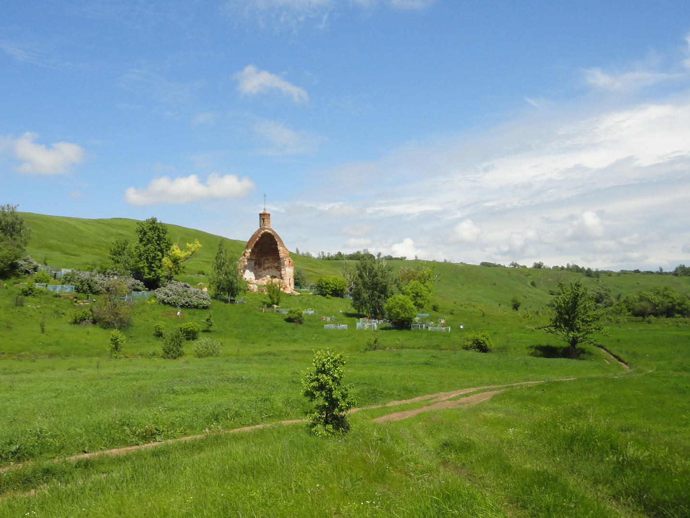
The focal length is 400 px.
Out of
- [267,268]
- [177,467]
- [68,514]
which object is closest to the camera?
[68,514]

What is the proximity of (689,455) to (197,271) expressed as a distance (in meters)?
72.3

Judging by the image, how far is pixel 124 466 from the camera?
30.0ft

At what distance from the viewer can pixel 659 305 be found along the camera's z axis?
79.1m

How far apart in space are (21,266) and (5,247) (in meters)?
2.79

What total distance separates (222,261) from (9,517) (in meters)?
47.6

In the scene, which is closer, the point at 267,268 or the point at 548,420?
the point at 548,420

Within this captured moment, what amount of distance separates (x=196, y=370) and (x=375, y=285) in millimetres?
34456

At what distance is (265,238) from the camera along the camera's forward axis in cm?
6637

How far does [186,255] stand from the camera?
55.8m

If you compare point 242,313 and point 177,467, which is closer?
point 177,467

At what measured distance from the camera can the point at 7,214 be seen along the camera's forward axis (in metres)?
51.0

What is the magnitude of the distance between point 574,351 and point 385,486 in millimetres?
39104

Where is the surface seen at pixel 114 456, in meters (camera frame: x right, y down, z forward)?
(-6.23, 5.34, 10.24)

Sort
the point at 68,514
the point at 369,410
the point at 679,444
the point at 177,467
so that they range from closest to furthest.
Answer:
the point at 68,514, the point at 177,467, the point at 679,444, the point at 369,410

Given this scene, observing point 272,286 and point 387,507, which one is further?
point 272,286

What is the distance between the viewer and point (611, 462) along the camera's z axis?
10.2 m

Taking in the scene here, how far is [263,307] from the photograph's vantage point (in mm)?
52281

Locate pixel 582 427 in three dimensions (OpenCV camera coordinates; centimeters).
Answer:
(676, 485, 1213)

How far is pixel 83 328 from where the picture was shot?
35893 mm

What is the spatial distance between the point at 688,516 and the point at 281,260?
60.7m

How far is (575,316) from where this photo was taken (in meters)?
40.3

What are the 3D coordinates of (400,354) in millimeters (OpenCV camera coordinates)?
(4688, 8372, 35450)
